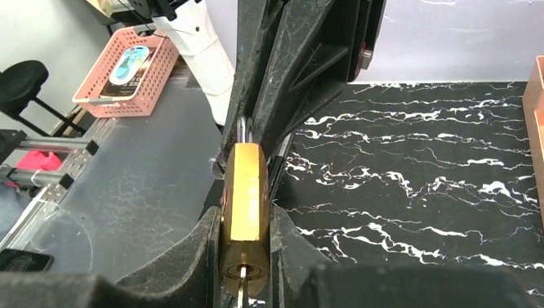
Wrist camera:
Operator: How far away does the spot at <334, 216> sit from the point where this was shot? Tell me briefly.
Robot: 0.590 m, roughly.
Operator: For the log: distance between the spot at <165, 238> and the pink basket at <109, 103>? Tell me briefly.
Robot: Looks like 0.434 m.
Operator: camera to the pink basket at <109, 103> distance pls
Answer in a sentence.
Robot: That's 0.898 m.
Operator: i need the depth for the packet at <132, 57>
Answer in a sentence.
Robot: It's roughly 1.027 m from the lens.
